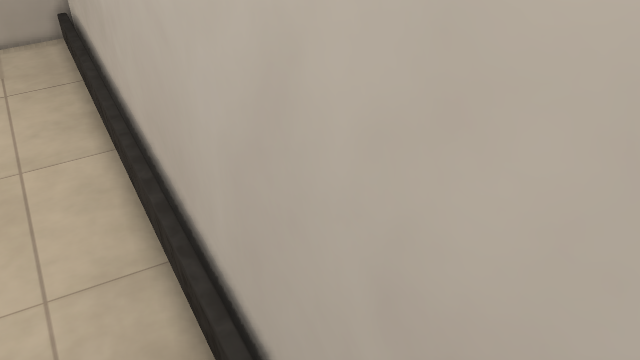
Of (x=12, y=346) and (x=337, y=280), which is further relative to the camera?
(x=12, y=346)

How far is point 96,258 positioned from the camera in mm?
1085

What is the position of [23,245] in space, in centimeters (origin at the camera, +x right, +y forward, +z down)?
(-54.4, 112.3, 12.0)

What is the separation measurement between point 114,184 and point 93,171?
0.268 ft

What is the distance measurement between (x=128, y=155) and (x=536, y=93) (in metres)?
1.083

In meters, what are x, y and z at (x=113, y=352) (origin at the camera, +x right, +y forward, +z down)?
(-0.305, 0.904, 0.255)

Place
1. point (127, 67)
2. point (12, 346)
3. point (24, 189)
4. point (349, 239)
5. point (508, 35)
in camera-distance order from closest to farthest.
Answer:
point (508, 35), point (349, 239), point (12, 346), point (127, 67), point (24, 189)

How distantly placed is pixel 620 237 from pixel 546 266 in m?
0.043

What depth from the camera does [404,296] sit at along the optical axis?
1.217 ft

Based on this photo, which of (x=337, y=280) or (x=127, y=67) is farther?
(x=127, y=67)

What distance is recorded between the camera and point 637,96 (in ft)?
0.614

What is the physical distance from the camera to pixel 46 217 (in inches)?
47.02

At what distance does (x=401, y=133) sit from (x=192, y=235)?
2.535ft

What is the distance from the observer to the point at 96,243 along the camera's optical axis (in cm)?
112.1

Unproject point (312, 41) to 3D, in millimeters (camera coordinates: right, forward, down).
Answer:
(-5, 387, -88)

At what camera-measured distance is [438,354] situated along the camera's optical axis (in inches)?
13.87

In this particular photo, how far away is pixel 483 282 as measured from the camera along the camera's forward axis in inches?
11.43

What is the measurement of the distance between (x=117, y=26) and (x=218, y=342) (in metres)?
0.653

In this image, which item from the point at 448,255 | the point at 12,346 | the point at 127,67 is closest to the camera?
the point at 448,255

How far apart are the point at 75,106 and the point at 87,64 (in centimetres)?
11.5

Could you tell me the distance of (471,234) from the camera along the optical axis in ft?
0.945

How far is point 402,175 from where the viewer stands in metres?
0.332

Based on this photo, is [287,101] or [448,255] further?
[287,101]
